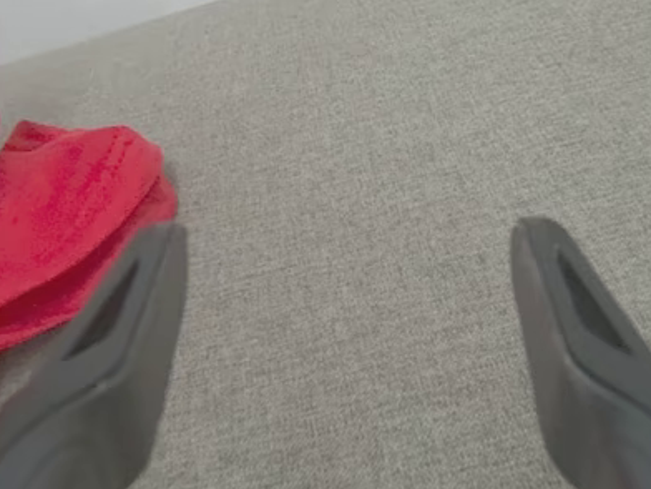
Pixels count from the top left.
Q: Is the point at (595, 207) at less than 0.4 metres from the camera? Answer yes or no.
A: Yes.
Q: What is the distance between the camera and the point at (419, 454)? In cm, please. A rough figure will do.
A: About 17 centimetres.
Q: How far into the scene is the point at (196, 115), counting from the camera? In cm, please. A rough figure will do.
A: About 31 centimetres.
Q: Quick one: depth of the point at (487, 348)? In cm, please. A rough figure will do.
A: About 19 centimetres.
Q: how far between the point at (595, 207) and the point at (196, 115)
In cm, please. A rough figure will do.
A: About 16 centimetres.
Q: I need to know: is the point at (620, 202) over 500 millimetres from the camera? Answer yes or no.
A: No.
